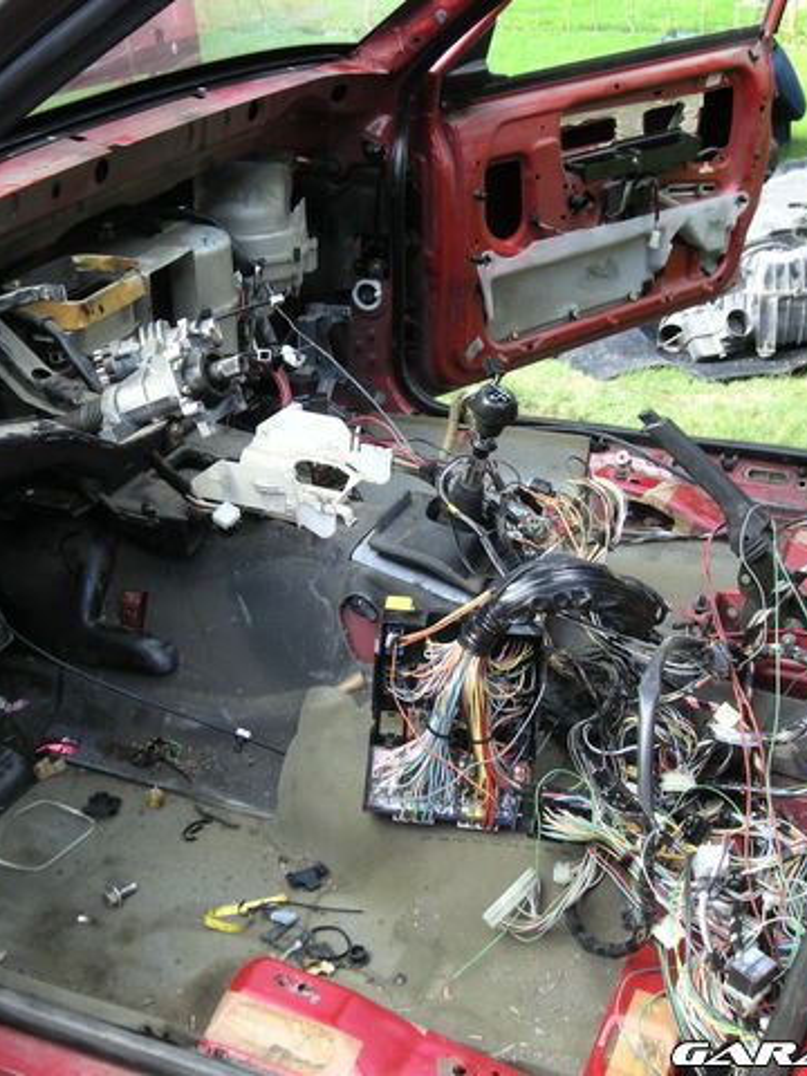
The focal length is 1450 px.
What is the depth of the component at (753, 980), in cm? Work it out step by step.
Endpoints: (737, 951), (769, 1000)
Actual size ≈ 4.8 cm
Size in pixels = √((769 − 737)² + (1000 − 951)²) = 59 px
Distance from the camera = focal length × actual size / size in pixels = 1450 × 4.8 / 59 = 118.0 cm
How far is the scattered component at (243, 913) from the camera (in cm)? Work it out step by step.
Endpoints: (202, 920), (289, 901)
Actual size ≈ 8.7 cm
Size in pixels = √((289 − 202)² + (920 − 901)²) = 89 px
Distance from the camera = focal length × actual size / size in pixels = 1450 × 8.7 / 89 = 141.7 cm
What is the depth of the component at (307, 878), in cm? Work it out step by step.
Endpoints: (287, 885), (330, 870)
Actual size ≈ 4.6 cm
Size in pixels = √((330 − 287)² + (885 − 870)²) = 46 px
Distance from the camera = focal length × actual size / size in pixels = 1450 × 4.6 / 46 = 145.0 cm
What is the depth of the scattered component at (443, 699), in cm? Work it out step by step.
Endpoints: (399, 597), (399, 822)
Actual size ≈ 24.2 cm
Size in pixels = 822 − 597 = 225 px
Distance from the camera = focal length × actual size / size in pixels = 1450 × 24.2 / 225 = 156.0 cm
